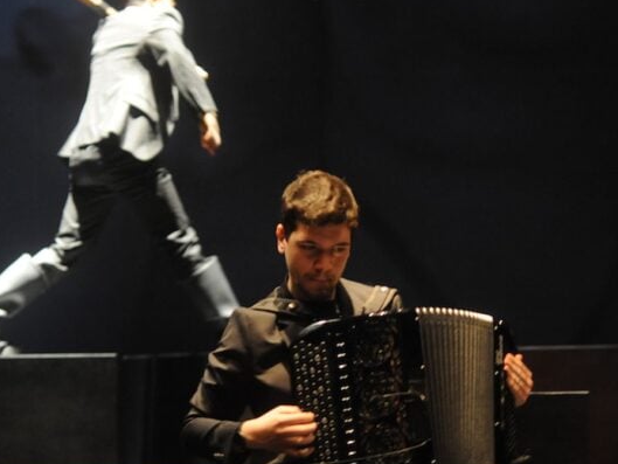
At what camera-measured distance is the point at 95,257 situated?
12.7 metres

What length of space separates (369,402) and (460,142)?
6954mm

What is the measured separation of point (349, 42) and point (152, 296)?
1533 mm

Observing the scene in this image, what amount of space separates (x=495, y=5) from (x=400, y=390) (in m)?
7.04

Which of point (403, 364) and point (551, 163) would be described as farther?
point (551, 163)

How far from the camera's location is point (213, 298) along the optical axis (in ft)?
41.5

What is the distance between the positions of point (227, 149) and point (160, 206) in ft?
2.46

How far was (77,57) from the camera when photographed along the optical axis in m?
12.7

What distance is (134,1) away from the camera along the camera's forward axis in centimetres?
1259

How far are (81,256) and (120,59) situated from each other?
774 mm

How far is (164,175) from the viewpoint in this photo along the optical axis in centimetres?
1260

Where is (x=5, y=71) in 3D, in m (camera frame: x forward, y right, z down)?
(12.55, -1.11, -0.58)

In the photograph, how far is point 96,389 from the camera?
11.6 meters

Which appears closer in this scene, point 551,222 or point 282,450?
point 282,450

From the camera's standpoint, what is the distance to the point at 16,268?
12.2m

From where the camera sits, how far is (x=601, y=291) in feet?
45.8

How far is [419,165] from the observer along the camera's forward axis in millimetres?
13864

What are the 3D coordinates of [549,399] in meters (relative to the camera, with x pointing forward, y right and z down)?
(8.93, 0.63, 0.43)

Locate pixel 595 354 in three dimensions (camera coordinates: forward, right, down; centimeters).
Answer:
(1127, 94, 40)

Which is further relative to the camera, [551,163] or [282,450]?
[551,163]

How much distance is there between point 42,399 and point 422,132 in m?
2.83
